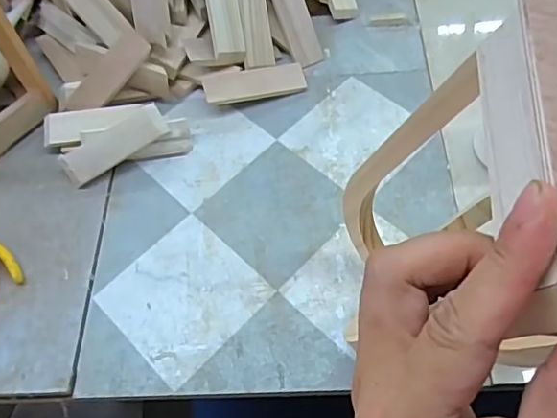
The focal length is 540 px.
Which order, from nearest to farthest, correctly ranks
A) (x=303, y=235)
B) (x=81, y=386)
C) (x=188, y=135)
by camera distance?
(x=81, y=386) < (x=303, y=235) < (x=188, y=135)

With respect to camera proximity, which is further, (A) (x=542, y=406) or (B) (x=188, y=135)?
(B) (x=188, y=135)

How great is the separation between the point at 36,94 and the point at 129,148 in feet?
0.362

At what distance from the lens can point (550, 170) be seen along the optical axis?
0.164 meters

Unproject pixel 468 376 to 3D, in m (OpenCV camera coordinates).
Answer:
(0.057, 0.050, 0.164)

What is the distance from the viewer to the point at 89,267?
45.6 cm

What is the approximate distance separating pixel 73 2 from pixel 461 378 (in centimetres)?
48.5

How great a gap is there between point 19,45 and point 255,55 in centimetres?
21.1

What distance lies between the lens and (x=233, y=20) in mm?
521

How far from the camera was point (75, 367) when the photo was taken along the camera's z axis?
16.33 inches

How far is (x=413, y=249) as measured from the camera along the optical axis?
19.1 centimetres

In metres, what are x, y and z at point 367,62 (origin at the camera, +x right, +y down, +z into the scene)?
(0.091, -0.149, 0.548)

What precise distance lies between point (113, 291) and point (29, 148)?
18.4cm

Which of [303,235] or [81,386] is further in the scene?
[303,235]

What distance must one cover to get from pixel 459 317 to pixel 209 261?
305 millimetres

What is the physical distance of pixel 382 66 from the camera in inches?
21.42

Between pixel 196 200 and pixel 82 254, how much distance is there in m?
0.104

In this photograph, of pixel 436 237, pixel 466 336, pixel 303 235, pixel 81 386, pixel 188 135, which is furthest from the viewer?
pixel 188 135

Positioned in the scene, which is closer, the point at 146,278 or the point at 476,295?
the point at 476,295

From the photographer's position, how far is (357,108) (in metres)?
0.515

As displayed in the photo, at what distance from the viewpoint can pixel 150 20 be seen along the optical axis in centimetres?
51.0

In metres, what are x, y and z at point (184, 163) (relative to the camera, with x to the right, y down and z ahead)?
(-0.086, -0.042, 0.501)

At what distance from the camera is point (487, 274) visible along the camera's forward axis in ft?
0.538
